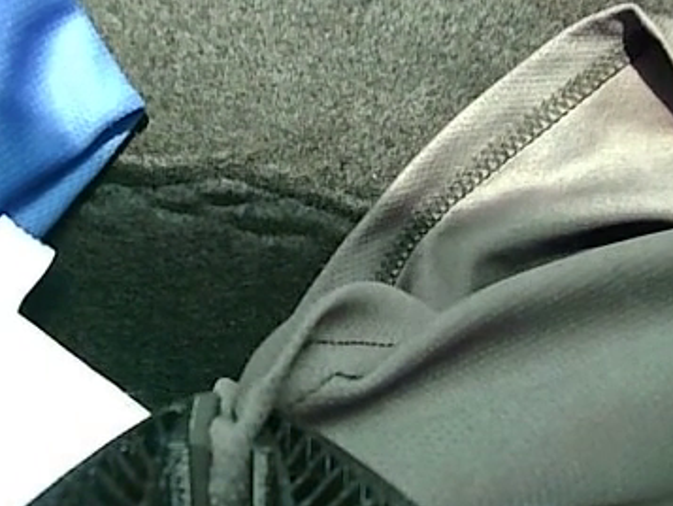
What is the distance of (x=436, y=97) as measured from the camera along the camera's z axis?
0.210 m

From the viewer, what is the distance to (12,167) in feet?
0.622

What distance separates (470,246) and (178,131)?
7.5 centimetres

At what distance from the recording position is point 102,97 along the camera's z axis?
0.645ft

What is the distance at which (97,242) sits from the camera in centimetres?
20.7

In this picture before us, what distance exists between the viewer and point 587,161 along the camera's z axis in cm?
19.7

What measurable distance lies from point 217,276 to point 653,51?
0.374 ft

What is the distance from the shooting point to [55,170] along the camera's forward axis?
0.197 m

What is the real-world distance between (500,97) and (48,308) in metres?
0.119

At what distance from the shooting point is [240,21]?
206 mm

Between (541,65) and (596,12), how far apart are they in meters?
0.020

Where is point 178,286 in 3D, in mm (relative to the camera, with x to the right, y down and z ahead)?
(-39, 8, 209)

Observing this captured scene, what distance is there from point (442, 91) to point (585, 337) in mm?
74

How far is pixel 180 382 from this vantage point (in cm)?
21.0

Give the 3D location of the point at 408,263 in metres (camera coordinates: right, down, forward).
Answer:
(0.016, 0.002, 0.193)

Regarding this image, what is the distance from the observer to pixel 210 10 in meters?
0.206

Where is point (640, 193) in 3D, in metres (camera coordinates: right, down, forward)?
(0.067, -0.013, 0.194)

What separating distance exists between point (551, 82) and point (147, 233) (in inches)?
3.99
